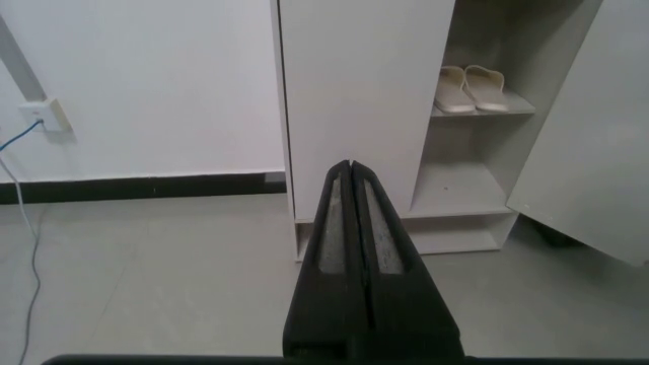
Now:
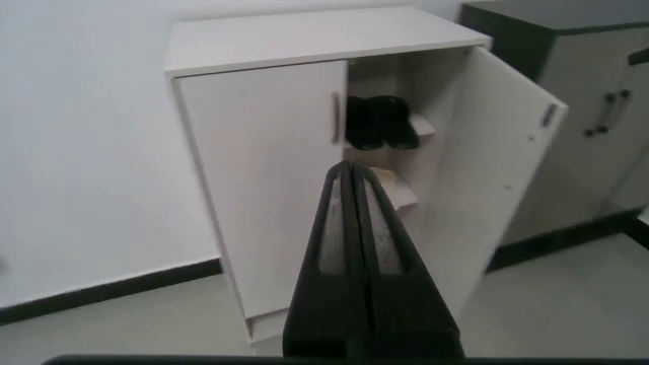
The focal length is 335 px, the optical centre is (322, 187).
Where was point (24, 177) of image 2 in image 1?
[92, 25]
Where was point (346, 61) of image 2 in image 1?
out of view
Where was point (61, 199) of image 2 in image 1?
[124, 60]
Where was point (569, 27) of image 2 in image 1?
out of view
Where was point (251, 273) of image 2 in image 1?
[314, 149]
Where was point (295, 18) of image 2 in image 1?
out of view
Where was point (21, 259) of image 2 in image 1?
[82, 128]
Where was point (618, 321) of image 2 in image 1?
out of view
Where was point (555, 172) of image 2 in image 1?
out of view
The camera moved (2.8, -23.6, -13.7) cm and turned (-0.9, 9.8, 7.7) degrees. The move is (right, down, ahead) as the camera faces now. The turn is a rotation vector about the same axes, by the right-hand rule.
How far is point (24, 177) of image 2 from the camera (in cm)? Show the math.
In image 1: (92, 25)
Lens distortion: small
Corrected for the turn = (92, 25) rotated by (0.9, -9.8, -7.7) degrees = (-32, 34)
Parallax in y = 34 - 177 = -143 px
Pixels from centre = 34 - 187 = -153 px
Depth = (focal length * move down - pixels from centre * move ahead) / parallax = (335 * (-23.6) - (-153) * (-13.7)) / (-143) = (-7906 - 2096.1) / (-143) = -10002.1 / (-143) = 69.9 cm
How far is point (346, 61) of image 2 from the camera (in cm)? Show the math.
In image 1: out of view, so can't triangulate
Depth by eye: about 46.4 cm
